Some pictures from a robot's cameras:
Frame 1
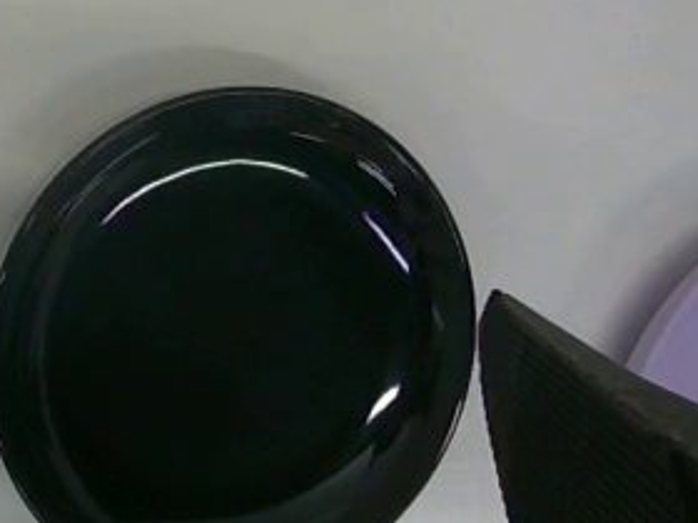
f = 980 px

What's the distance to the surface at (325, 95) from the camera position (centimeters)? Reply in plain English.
The distance from the camera to the surface at (325, 95) is 30.0 cm.
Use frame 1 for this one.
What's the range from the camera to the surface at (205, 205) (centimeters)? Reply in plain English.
The depth of the surface at (205, 205) is 27.5 cm.
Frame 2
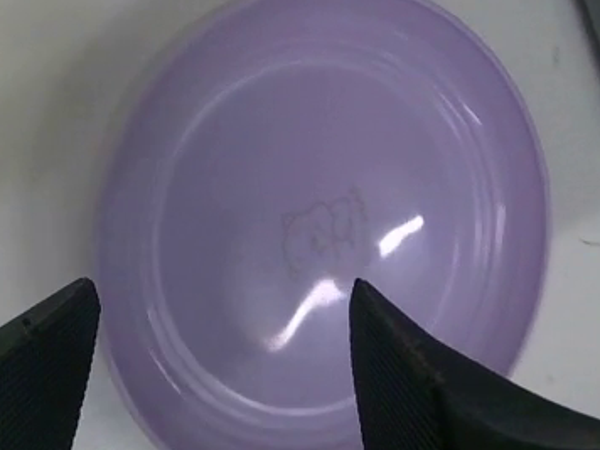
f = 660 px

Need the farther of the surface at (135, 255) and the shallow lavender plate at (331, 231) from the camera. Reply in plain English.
In terms of distance to the camera, between the surface at (135, 255) and the shallow lavender plate at (331, 231) the larger belongs to the shallow lavender plate at (331, 231).
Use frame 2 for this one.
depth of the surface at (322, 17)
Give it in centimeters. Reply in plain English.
The surface at (322, 17) has a depth from the camera of 25.2 cm.
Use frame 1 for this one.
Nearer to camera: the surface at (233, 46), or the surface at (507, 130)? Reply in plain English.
Of the surface at (233, 46) and the surface at (507, 130), nearest the camera position is the surface at (233, 46).
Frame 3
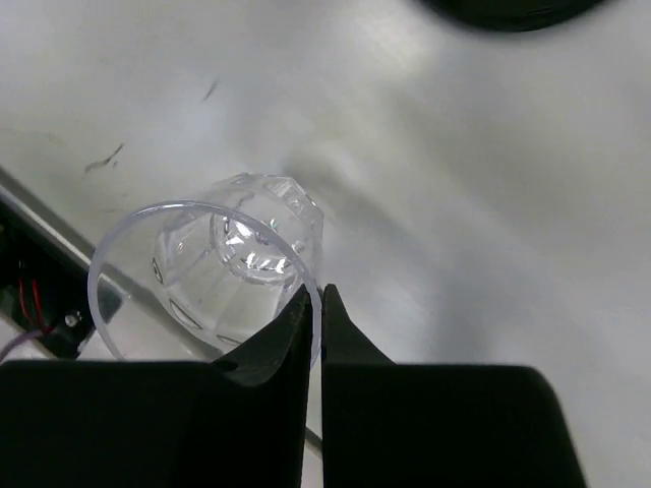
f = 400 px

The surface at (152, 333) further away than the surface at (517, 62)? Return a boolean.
true
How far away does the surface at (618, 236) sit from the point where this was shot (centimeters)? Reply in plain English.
The surface at (618, 236) sits 23.5 cm from the camera.
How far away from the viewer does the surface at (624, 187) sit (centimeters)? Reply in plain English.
The distance from the camera to the surface at (624, 187) is 22.6 cm.
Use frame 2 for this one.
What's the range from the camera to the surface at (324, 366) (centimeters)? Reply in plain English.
From the lens, the surface at (324, 366) is about 27.6 cm away.
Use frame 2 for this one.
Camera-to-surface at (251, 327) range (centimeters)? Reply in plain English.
The surface at (251, 327) is at a depth of 25.9 cm.
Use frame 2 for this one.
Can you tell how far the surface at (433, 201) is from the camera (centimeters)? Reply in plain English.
The distance between the lens and the surface at (433, 201) is 29.4 cm.
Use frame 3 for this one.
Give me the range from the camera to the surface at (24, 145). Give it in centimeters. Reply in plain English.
The z-distance from the camera to the surface at (24, 145) is 30.1 cm.
